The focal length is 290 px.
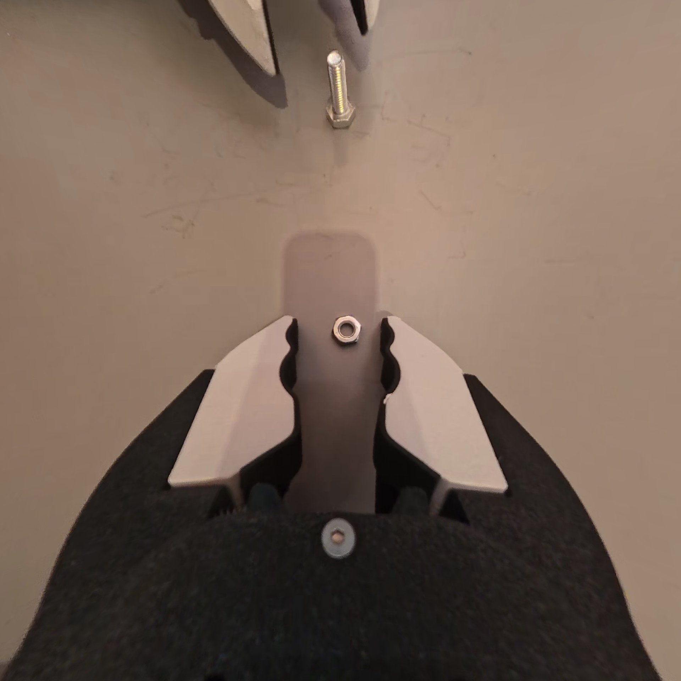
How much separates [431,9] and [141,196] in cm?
18.6

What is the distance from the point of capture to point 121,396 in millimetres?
155

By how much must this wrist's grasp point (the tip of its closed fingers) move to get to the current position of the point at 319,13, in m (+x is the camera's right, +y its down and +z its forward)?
(-0.012, -0.169, 0.012)

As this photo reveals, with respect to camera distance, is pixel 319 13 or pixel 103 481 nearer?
pixel 103 481

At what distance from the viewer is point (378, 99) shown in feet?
0.499

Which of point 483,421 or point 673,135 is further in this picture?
point 673,135

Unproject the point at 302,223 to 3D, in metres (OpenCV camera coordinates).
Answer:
(-0.021, -0.062, 0.153)

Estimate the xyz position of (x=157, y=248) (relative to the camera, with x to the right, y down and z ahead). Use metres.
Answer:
(-0.101, -0.050, 0.157)

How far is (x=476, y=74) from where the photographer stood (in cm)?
14.9

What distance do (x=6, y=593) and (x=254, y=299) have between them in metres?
0.208

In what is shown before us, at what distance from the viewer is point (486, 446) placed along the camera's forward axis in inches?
2.75

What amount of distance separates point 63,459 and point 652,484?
0.300 metres

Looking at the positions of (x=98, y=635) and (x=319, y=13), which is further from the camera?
(x=319, y=13)

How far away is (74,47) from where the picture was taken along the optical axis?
16.4 centimetres

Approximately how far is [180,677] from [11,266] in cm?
22.4

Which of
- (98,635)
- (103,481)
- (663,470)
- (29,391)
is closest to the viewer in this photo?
(98,635)

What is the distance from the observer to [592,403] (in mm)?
139

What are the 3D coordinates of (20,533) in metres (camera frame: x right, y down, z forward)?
(-0.174, 0.105, 0.155)

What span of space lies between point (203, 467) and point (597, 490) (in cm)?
17.7

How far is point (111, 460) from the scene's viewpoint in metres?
0.154

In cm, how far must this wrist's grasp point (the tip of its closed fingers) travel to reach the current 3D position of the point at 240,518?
10.3

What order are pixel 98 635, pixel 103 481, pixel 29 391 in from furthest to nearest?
pixel 29 391 → pixel 103 481 → pixel 98 635

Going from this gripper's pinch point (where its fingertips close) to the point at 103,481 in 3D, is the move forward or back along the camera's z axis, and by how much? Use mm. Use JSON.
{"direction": "back", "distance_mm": 82}

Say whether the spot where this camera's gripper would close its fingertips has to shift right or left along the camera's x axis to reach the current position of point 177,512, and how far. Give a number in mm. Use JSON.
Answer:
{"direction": "left", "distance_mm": 32}

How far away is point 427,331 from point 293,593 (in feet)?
0.405

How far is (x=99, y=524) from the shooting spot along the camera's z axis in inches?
2.12

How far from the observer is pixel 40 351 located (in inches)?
6.24
